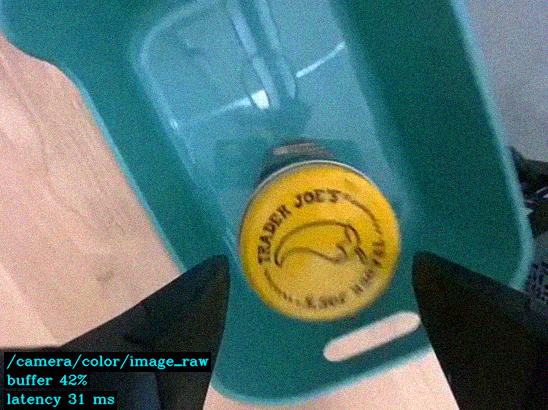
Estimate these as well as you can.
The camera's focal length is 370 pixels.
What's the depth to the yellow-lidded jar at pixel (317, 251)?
Roughly 4.2 inches from the viewpoint.
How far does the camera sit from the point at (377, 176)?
Looks like 8.3 inches.
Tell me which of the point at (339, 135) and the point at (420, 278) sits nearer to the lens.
The point at (420, 278) is in front.
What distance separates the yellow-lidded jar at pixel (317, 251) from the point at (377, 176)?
My estimate is 4.6 inches.
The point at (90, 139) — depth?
Estimated at 8.4 inches.
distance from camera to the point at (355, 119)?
Approximately 8.0 inches.
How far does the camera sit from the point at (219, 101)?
It's about 8.1 inches away.
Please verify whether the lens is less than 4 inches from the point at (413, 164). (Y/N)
N
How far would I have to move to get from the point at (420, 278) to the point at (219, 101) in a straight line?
Roughly 5.9 inches in a straight line.
